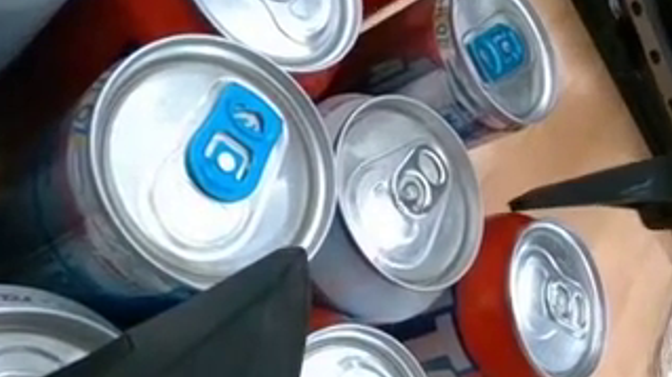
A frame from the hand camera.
Okay, pixel x=333, y=127 versus pixel x=544, y=234: which one's closer to the camera? pixel x=333, y=127
Need depth of pixel x=239, y=150 from the camera. approximately 13.8 centimeters
how far apart pixel x=451, y=279 and pixel x=670, y=41 approximately 15.0 centimeters
Which of pixel x=304, y=150 and pixel x=451, y=279 is at the front, depth-wise? pixel x=304, y=150
Could you estimate how far pixel x=658, y=24 is from the camera? approximately 25.0 centimeters
depth of pixel x=670, y=41 approximately 25.0 centimeters
